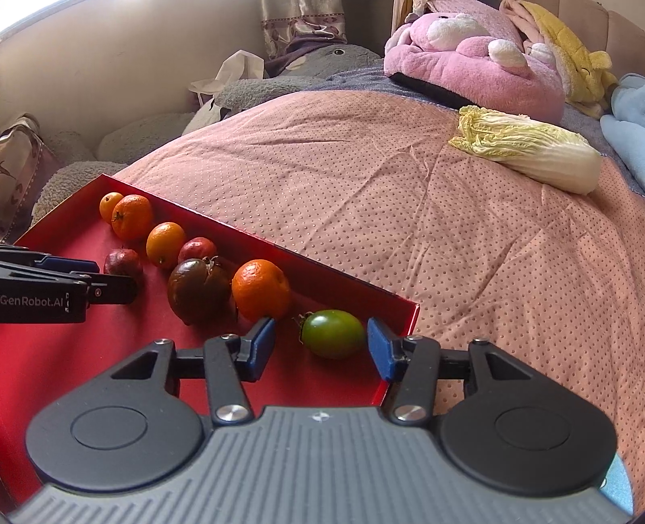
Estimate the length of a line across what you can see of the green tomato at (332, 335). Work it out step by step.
True size ≈ 2.7 cm
Edges: (332, 309), (332, 358)
Size in pixels = 358 - 309 = 49 px
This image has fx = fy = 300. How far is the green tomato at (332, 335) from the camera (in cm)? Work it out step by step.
Depth = focal length × true size / size in pixels = 300 × 2.7 / 49 = 16.5 cm
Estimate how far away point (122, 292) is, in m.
0.165
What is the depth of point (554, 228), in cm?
23.8
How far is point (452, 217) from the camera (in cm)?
25.2
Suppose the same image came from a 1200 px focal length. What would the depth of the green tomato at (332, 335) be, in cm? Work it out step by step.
Depth = focal length × true size / size in pixels = 1200 × 2.7 / 49 = 66.1 cm
